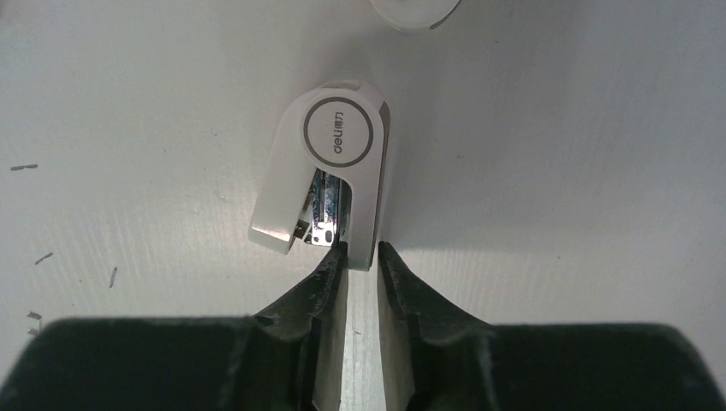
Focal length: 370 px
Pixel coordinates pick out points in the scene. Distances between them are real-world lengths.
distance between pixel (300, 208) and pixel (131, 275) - 10.6 cm
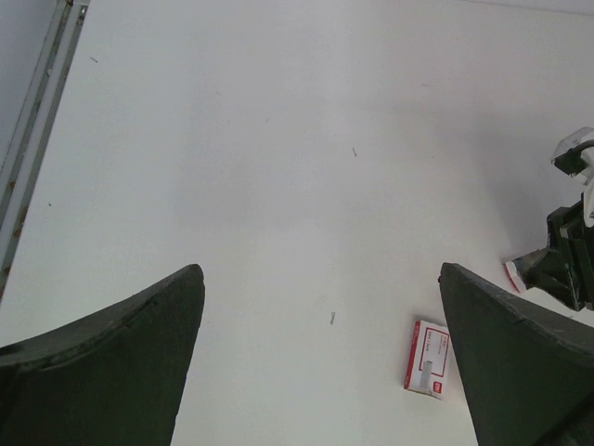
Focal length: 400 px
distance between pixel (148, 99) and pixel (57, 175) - 13.2 cm
